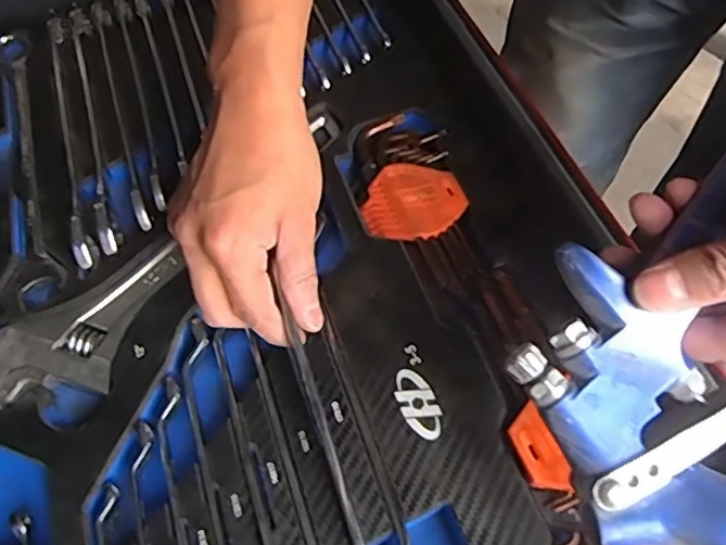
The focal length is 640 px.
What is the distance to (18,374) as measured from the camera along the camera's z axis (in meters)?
0.35

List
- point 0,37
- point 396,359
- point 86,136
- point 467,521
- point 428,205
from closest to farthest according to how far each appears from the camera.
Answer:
point 467,521
point 396,359
point 428,205
point 86,136
point 0,37

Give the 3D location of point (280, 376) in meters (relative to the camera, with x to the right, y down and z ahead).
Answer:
(-0.046, 0.057, 0.353)

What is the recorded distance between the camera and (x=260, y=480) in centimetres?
32.6

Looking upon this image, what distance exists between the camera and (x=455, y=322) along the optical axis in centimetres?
37.1

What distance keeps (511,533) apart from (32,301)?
1.018ft

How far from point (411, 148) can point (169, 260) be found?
184mm

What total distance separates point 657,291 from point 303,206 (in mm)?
170

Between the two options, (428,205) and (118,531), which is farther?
(428,205)

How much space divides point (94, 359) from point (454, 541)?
0.22 m

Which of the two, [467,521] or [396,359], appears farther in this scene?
[396,359]

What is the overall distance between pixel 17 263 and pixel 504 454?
1.049 feet

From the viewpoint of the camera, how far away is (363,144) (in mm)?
444

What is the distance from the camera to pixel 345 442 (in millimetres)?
335

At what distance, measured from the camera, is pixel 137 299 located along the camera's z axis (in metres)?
0.39

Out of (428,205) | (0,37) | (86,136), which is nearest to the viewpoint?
(428,205)

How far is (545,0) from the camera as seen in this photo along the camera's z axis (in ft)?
1.72

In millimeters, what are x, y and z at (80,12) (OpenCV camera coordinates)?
(-237, -218, 509)

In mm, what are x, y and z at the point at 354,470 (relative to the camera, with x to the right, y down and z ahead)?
(-5, 100, 328)

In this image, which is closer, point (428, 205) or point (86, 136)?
point (428, 205)

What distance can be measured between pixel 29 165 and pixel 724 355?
1.440 ft

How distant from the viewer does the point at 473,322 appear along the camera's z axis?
1.222 feet

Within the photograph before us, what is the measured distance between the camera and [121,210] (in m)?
0.45
